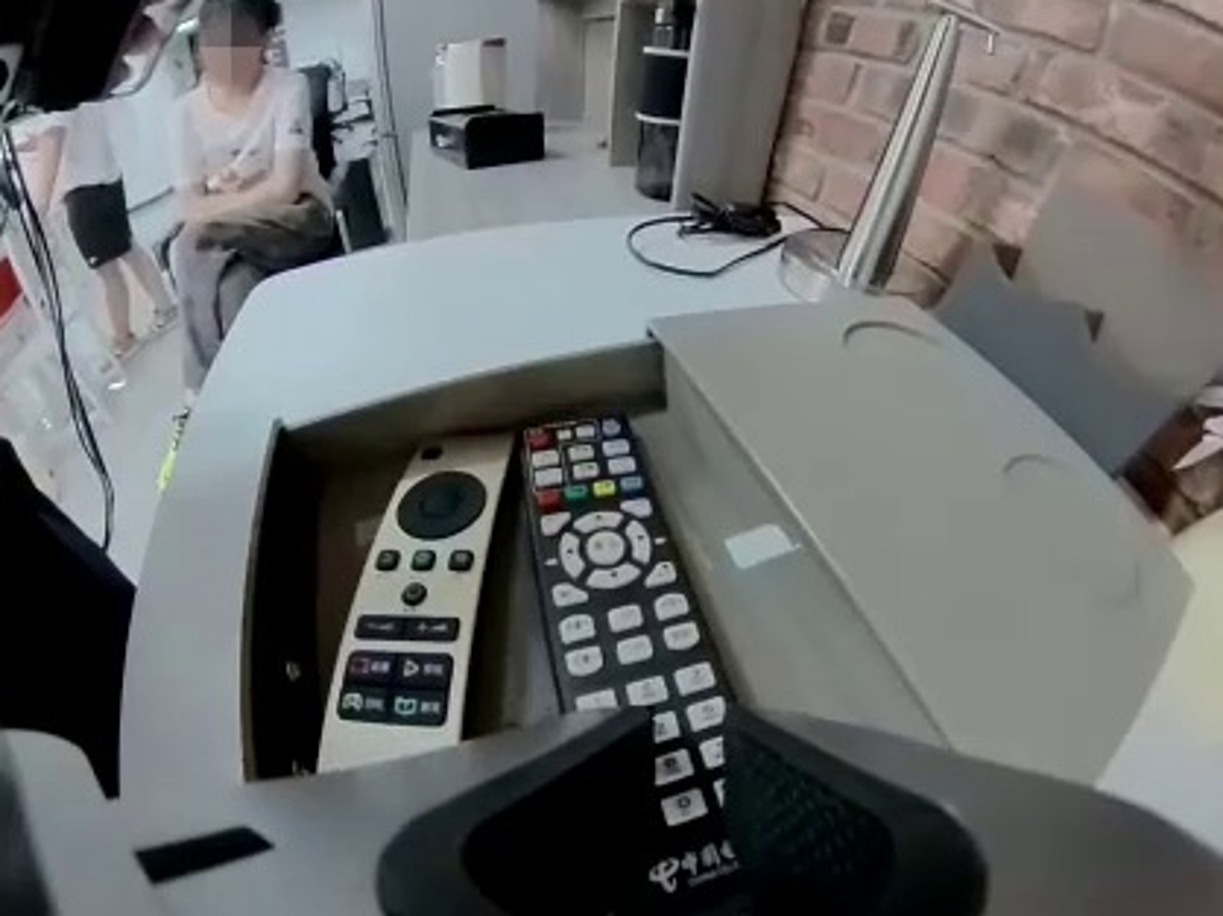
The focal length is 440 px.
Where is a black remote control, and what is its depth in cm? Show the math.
Position in the image: (630, 642)
Edge pixels: (559, 690), (715, 652)
Size in the image = √((715 - 559)² + (690 - 652)²) = 161 px
Actual size ≈ 4.7 cm
Depth = focal length · actual size / size in the image = 440 · 4.7 / 161 = 12.8 cm
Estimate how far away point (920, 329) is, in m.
0.235
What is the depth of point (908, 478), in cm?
15.7
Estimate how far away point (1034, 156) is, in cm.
24.5
